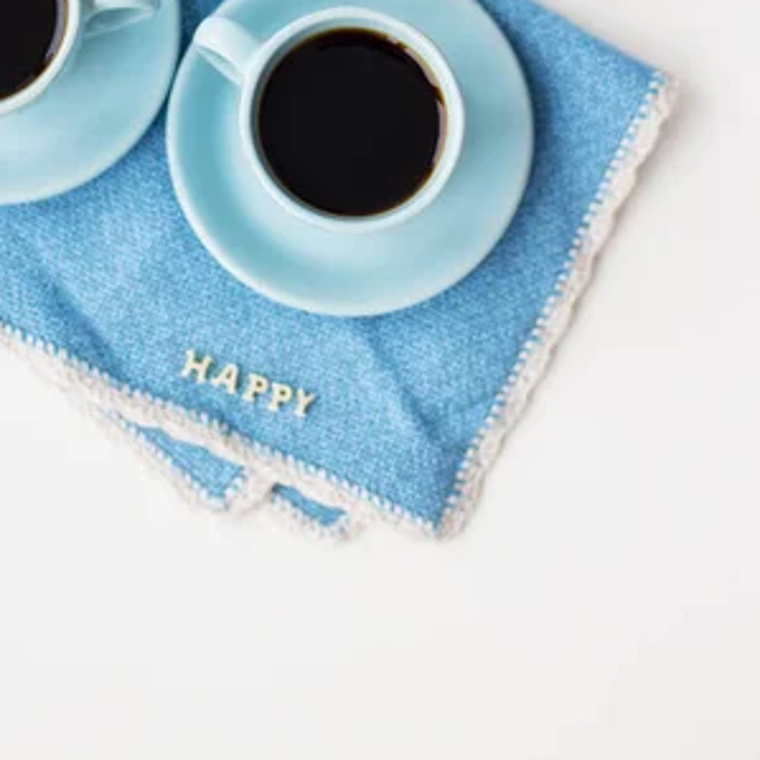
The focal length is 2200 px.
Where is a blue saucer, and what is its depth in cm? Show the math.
Position in the image: (334, 250)
Edges: (224, 265), (496, 26)
Apparent size = sqrt((496 - 224)**2 + (265 - 26)**2) = 362 px
Physical size ~ 13.7 cm
Depth = focal length * physical size / apparent size = 2200 * 13.7 / 362 = 83.3 cm
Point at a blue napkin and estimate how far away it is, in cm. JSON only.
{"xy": [179, 298], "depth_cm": 84.6}
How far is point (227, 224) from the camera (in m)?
0.832
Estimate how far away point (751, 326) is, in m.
0.855
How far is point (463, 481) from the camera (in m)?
0.844
